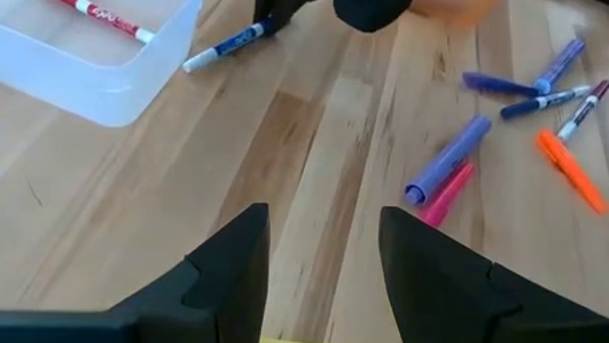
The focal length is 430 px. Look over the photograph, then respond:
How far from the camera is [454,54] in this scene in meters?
0.457

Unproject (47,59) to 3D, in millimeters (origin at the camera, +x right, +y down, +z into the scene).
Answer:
(-160, -69, 261)

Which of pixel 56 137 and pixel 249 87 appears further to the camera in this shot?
pixel 249 87

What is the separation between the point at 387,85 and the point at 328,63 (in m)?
0.058

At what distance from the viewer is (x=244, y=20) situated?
1.342 ft

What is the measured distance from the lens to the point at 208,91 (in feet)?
1.141

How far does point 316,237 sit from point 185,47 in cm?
18.5

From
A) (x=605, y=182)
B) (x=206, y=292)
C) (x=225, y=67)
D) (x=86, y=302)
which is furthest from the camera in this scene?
(x=605, y=182)

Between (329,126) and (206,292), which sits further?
(329,126)

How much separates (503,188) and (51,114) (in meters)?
0.354

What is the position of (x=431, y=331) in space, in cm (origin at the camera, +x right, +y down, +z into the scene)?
(2.3, 2.9, 8.0)

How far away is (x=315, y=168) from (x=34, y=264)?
0.627 feet

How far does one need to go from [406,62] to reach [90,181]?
1.007 ft

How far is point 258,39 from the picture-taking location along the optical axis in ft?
1.306

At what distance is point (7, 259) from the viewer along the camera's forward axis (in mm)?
241

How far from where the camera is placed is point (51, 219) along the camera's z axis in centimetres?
26.0

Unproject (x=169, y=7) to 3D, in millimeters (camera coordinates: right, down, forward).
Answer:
(-114, -138, 355)

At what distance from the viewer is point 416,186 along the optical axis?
12.67 inches

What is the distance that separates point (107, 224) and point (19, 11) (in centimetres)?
21.7

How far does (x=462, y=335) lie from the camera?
6.9 cm

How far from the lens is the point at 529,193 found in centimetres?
36.5

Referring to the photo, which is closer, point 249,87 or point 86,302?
point 86,302

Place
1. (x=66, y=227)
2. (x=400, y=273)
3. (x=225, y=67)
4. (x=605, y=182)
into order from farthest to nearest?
1. (x=605, y=182)
2. (x=225, y=67)
3. (x=66, y=227)
4. (x=400, y=273)
